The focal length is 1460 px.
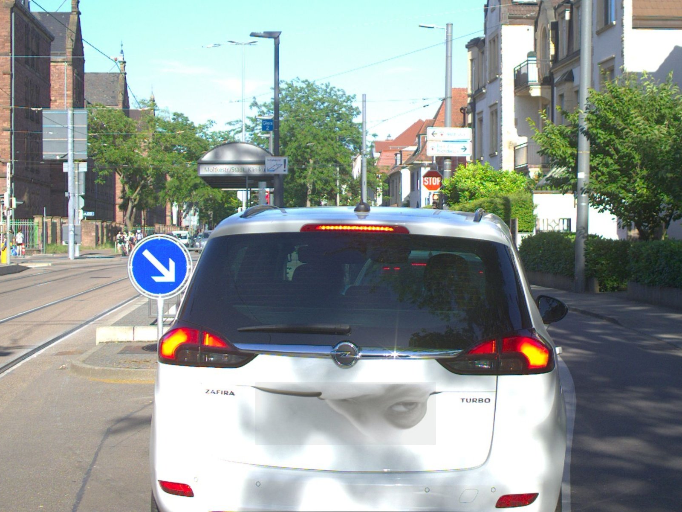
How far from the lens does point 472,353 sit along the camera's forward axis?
570 cm

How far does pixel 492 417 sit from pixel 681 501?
10.8 feet

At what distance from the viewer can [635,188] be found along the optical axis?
3429cm

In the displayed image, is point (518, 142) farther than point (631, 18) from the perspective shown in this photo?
Yes

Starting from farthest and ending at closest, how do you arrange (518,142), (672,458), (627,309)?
(518,142), (627,309), (672,458)

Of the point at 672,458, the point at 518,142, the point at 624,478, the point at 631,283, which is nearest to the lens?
the point at 624,478

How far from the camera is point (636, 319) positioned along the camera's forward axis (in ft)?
82.7

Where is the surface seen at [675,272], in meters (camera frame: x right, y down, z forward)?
(6.46, 0.32, 28.15)

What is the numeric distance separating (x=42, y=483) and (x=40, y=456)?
101 centimetres

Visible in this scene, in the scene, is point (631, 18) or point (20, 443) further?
point (631, 18)

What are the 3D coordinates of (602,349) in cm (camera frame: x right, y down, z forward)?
(346, 123, 1934)

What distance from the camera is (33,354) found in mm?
17955

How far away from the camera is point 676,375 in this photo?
53.2ft

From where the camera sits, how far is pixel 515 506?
226 inches

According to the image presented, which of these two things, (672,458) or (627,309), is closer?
(672,458)

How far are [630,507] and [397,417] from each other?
3.11 m

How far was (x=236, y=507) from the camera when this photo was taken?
5.83m

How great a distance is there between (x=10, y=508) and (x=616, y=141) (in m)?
28.1

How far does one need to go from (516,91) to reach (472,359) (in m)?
62.0

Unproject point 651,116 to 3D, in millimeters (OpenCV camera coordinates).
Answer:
(6635, -2952, 31175)

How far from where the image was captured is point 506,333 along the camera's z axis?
5787 millimetres

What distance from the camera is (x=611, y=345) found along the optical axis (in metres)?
20.1

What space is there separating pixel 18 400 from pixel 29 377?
2.08 m
